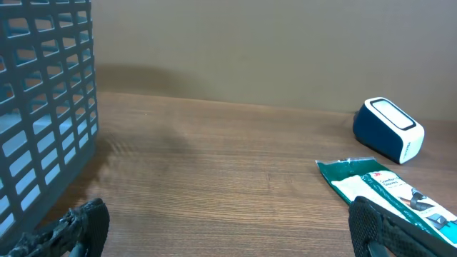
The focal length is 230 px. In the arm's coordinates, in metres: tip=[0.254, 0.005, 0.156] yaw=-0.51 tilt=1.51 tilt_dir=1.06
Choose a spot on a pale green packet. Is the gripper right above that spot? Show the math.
Pale green packet: at (358, 177)
Going straight down, the gripper lands: below the image
Gap right in the image: about 0.228 m
Gap up in the image: about 0.226 m
Image right, in the arm's axes = (cos(yaw), sin(yaw)) = (cos(-0.51), sin(-0.51)) = (0.873, -0.488)
Image up, in the arm's axes = (-sin(yaw), cos(yaw)) = (0.488, 0.873)
Move = gap right * image right + gap up * image up = 0.228 * (0.873, -0.488) + 0.226 * (0.488, 0.873) = (0.309, 0.086) m
New position = tip + move = (0.254, 0.005) + (0.309, 0.086) = (0.563, 0.091) m
Distance to move = sqrt(0.309^2 + 0.086^2) = 0.321 m
Lined up (within 0.02 m)? 0.321 >= 0.02, so no
